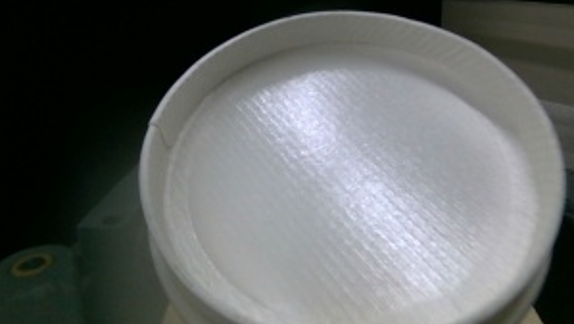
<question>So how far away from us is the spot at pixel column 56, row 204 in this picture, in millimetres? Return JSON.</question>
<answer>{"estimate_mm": 824}</answer>
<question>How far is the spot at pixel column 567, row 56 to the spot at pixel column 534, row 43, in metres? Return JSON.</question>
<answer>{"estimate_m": 0.121}</answer>
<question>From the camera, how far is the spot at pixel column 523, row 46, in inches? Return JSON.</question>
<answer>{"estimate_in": 60.1}</answer>
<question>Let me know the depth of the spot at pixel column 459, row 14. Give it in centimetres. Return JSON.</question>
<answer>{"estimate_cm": 165.2}</answer>
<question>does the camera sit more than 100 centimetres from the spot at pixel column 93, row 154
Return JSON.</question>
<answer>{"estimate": false}</answer>
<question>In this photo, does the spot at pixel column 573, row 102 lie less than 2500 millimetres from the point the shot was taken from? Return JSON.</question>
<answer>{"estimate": true}</answer>
